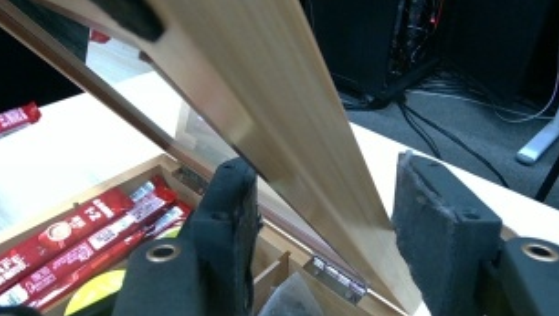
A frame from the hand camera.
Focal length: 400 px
* **pixel column 461, row 75 range from camera:** 204.6 centimetres
* **distance pixel column 475, row 86 to pixel column 112, row 234:** 211.3 centimetres
* **est. distance pixel column 461, row 75 to pixel column 68, row 223:** 214.2 centimetres
* **pixel column 125, row 165 depth (from camera):** 44.6 centimetres
* **range pixel column 57, row 242 to pixel column 125, row 165:** 19.6 centimetres
* **pixel column 210, row 143 depth estimate:** 30.7 centimetres
* **farther from lens, pixel column 68, row 223 or pixel column 475, row 86:** Pixel column 475, row 86
* **pixel column 57, row 242 range from camera:** 25.7 centimetres
